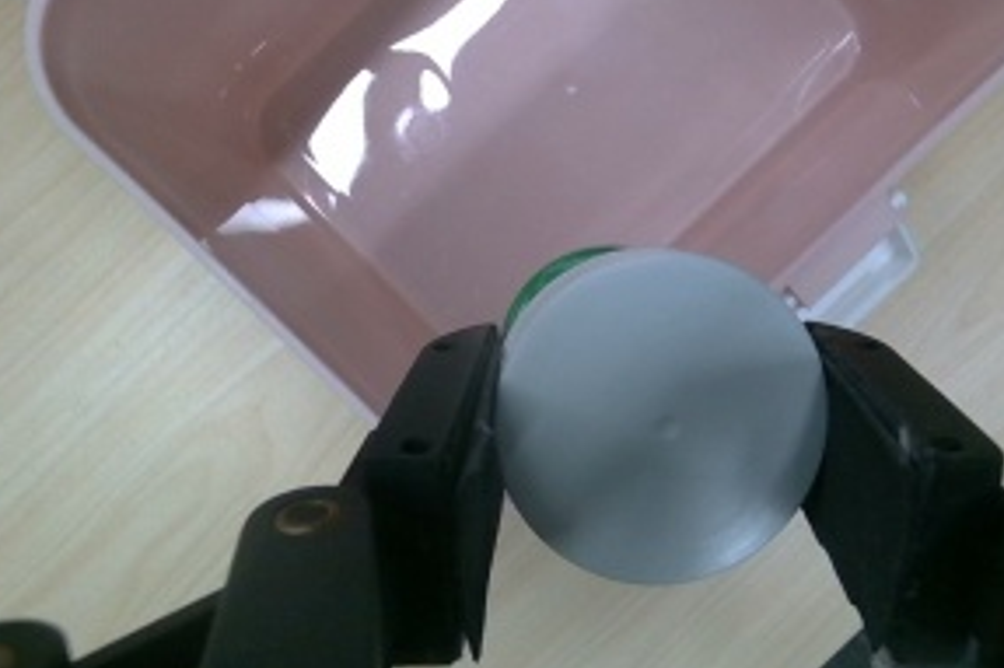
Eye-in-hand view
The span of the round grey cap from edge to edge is 40 mm.
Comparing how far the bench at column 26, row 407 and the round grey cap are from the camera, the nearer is the round grey cap.
